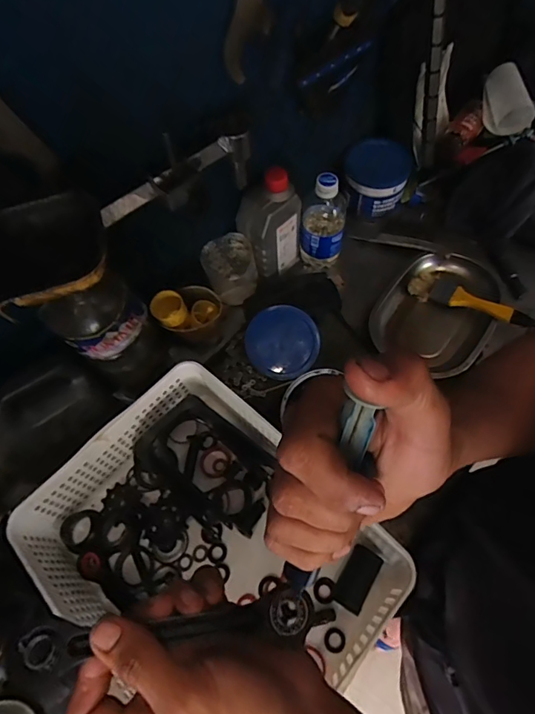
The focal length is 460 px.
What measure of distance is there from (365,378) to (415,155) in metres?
0.652

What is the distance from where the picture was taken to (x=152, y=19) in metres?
0.390

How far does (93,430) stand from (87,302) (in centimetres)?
17.6

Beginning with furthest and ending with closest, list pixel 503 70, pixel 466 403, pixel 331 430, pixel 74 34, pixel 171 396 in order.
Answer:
1. pixel 503 70
2. pixel 171 396
3. pixel 74 34
4. pixel 466 403
5. pixel 331 430

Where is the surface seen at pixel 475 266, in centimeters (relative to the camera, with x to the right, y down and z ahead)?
(32.1, -14.1, 67.4)

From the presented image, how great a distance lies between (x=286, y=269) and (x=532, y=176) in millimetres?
408

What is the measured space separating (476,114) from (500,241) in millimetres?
231

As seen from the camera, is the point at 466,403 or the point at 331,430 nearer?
the point at 331,430

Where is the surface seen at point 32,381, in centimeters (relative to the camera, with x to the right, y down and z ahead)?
(-22.2, 2.1, 46.3)

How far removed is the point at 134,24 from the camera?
0.387 meters

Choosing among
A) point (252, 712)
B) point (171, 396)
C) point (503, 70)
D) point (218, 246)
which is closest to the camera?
point (252, 712)

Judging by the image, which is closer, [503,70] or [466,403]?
[466,403]

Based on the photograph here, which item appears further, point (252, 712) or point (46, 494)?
point (46, 494)

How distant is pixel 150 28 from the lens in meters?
0.393

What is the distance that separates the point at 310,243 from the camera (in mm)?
654

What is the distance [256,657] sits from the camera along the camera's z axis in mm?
284

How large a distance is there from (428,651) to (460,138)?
27.87 inches

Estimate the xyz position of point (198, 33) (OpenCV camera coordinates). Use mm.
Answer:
(-64, -301, 407)

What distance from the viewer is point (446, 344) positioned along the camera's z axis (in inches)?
25.75

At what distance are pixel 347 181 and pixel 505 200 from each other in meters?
0.252

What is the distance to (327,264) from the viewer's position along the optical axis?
0.710 meters

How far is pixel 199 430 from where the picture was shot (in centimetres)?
58.2

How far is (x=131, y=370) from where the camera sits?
52.5 centimetres
